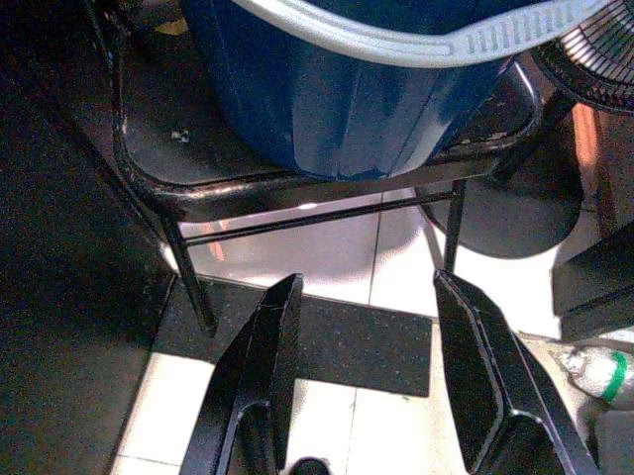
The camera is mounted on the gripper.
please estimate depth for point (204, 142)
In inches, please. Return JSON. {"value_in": 13.3}
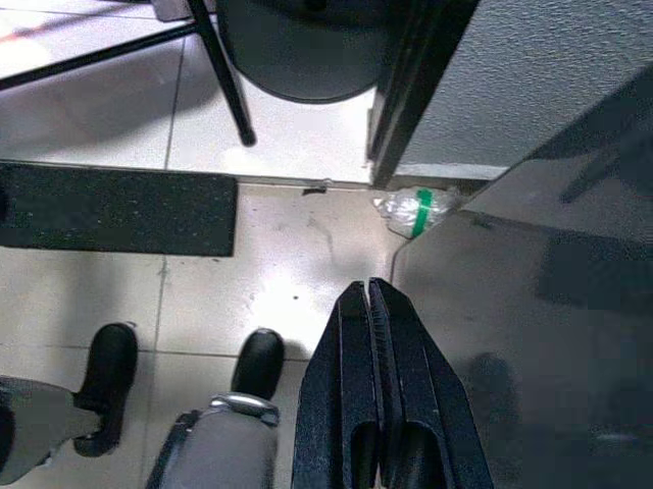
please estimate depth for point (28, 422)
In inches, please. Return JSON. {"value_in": 14.7}
